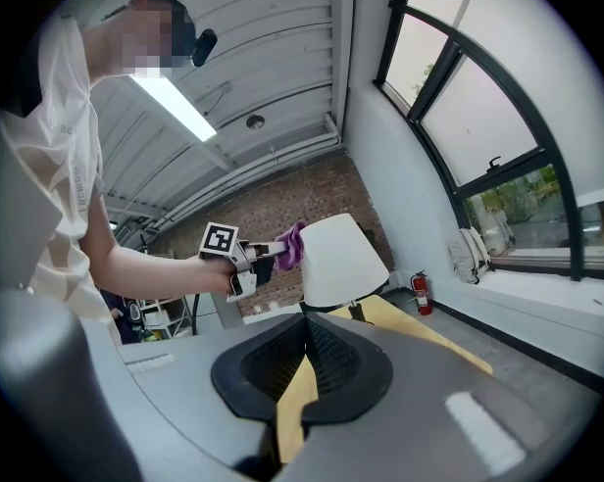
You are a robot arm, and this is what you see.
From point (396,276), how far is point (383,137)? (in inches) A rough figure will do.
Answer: Close to 73 in.
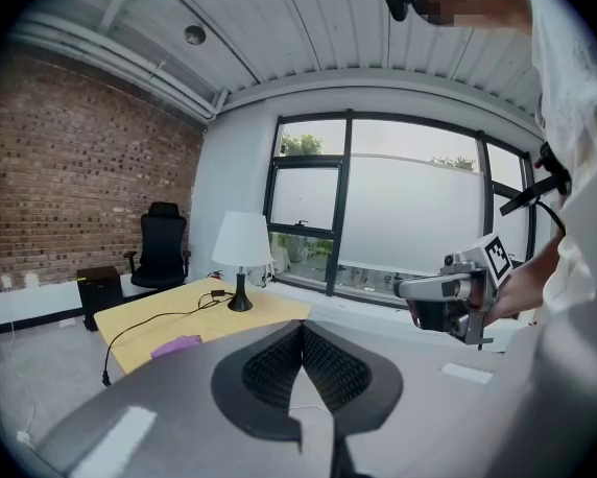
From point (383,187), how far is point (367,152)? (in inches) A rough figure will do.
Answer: Close to 17 in.
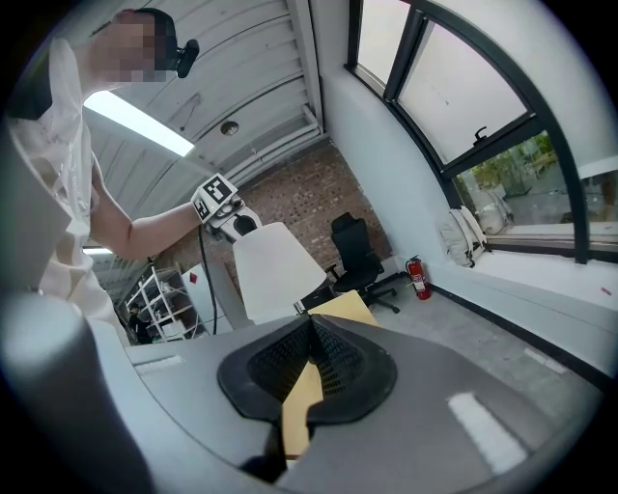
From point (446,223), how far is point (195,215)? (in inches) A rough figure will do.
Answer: Close to 53 in.
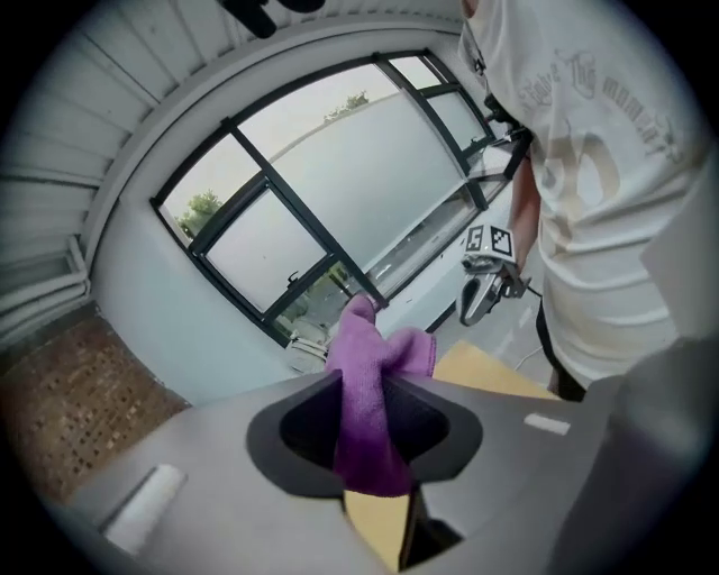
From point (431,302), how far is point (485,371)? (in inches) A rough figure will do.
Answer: Close to 41 in.
